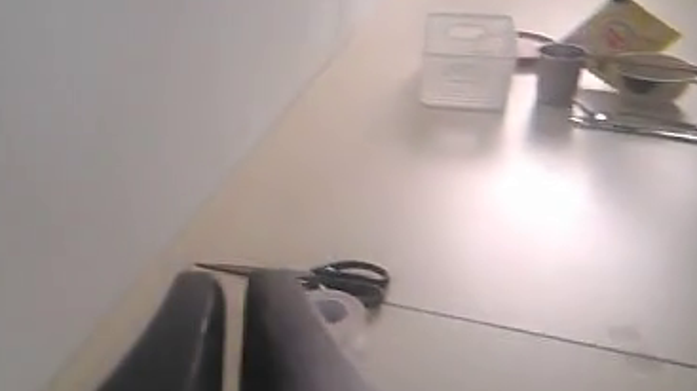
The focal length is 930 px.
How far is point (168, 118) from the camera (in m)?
0.899
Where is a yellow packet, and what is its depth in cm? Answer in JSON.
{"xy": [621, 27], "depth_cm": 134.0}
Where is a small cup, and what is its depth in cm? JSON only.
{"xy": [559, 65], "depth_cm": 129.1}
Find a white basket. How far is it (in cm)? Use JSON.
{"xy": [470, 52], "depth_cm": 128.7}
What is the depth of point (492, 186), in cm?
109.8
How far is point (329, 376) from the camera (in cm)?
8.8
